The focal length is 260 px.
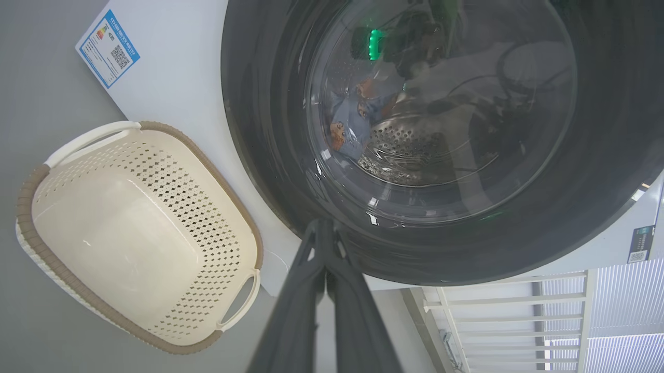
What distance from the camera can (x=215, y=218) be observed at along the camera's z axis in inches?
17.65

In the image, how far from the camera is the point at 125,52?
1.132 ft

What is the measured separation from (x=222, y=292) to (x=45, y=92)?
390 mm

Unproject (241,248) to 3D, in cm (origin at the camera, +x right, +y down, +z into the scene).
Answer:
(-15.8, 12.1, 45.5)

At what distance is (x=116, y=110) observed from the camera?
1.375 ft

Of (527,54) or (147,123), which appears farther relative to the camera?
(147,123)

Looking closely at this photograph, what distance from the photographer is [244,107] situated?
0.30 m

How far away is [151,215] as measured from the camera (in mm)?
436

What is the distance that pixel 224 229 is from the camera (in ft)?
1.49

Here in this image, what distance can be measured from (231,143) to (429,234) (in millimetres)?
314

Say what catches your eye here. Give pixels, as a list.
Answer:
- white railing [519, 321]

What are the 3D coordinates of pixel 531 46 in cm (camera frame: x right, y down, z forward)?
(20.1, -13.5, 24.3)

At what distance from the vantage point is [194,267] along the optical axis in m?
0.47

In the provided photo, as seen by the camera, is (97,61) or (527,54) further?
(97,61)

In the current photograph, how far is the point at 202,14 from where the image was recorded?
11.48 inches

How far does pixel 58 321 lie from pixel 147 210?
0.19 m

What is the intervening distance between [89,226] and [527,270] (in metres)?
0.60

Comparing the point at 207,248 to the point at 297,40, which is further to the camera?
the point at 207,248
